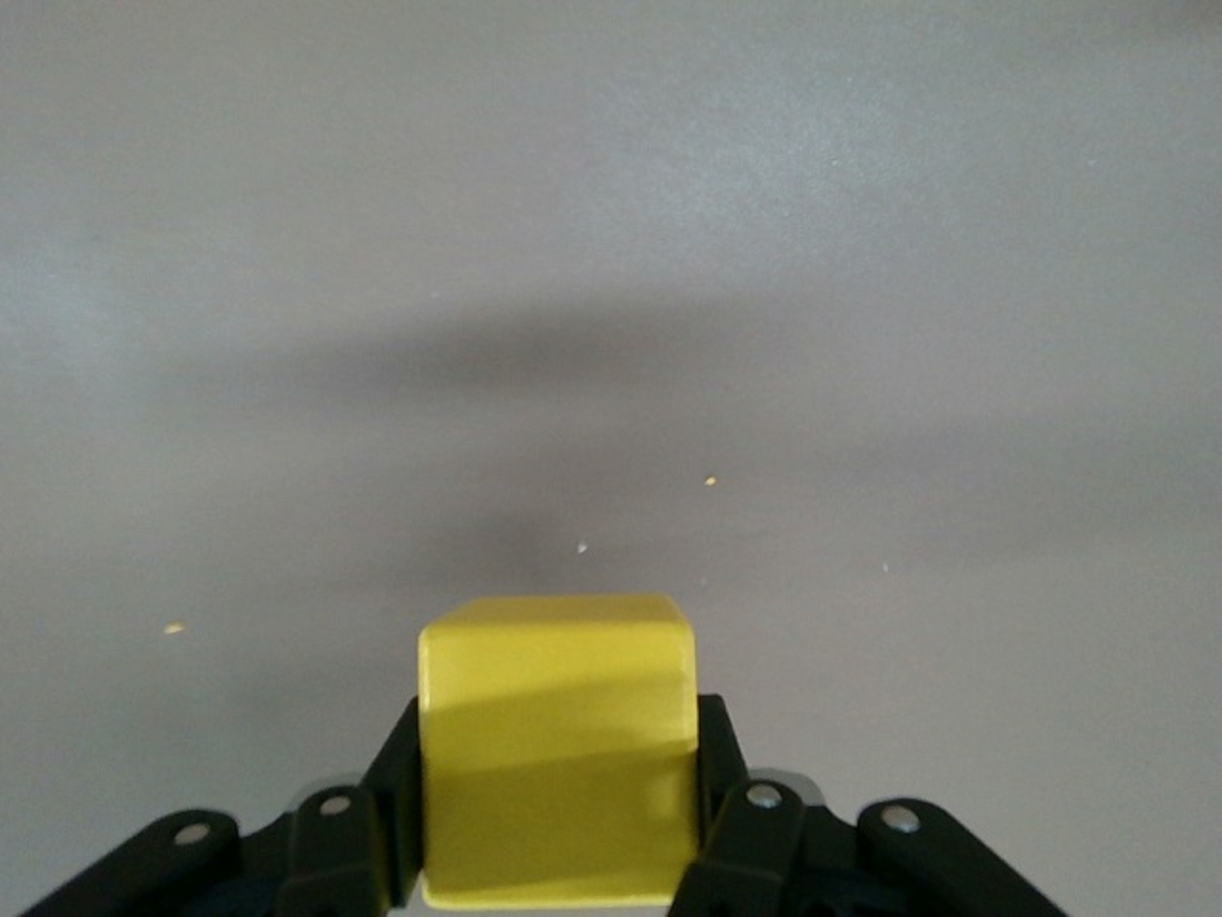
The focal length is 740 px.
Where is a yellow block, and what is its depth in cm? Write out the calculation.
Location: (558, 698)
Edge pixels: (423, 754), (696, 748)
Span in pixels = √((696 - 423)² + (754 - 748)²) = 273 px
Real span ≈ 4.8 cm
Distance = focal length × real span / span in pixels = 740 × 4.8 / 273 = 13.0 cm
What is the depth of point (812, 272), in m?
0.275
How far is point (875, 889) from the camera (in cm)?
10.0
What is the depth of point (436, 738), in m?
0.130
